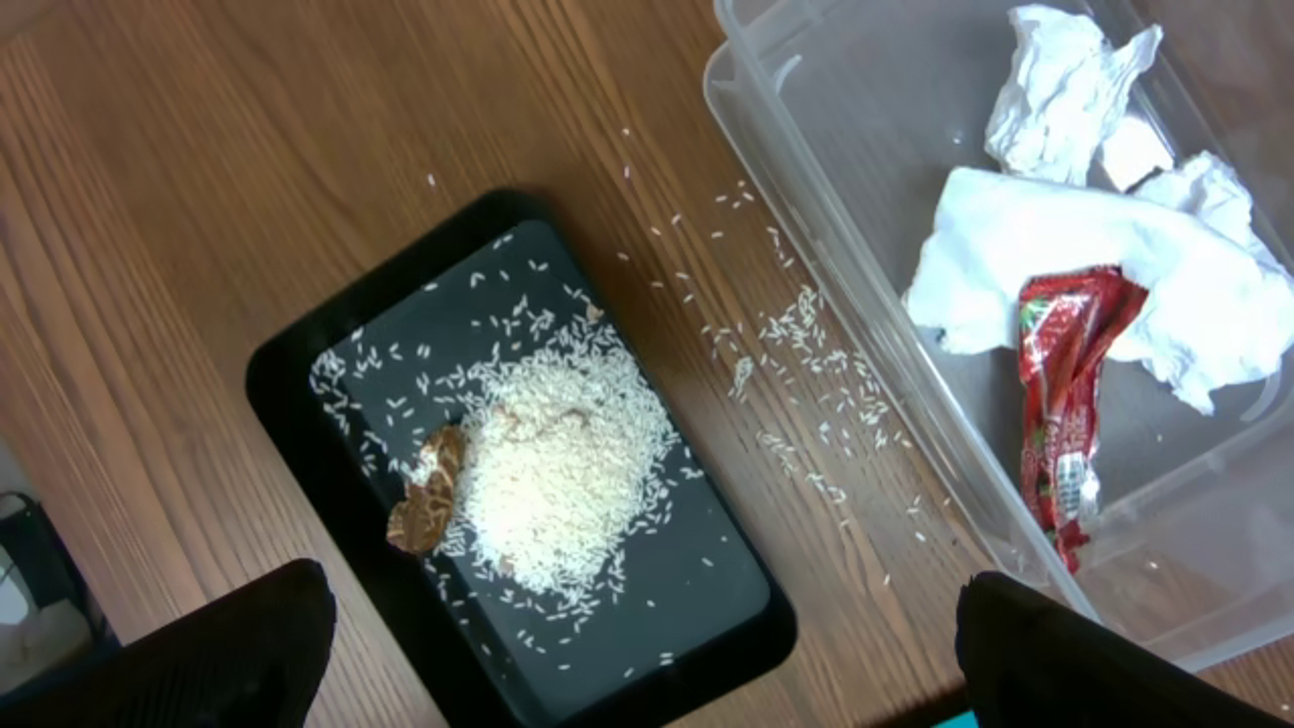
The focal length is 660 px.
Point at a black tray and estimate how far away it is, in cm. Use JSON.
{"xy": [678, 587], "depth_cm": 36.0}
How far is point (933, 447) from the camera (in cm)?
34.2
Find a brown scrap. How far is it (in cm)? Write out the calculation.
Pixel: (427, 492)
Opposite edges: (404, 549), (463, 431)
Span in the image = sqrt((463 - 404)**2 + (549 - 431)**2) = 132 px
Physical span ~ 6.8 cm
Distance from the camera = focal length * physical span / span in the image = 660 * 6.8 / 132 = 34.0 cm
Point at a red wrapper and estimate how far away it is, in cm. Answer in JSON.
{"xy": [1062, 385], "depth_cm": 29.6}
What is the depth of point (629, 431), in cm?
35.5
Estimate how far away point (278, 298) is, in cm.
37.1
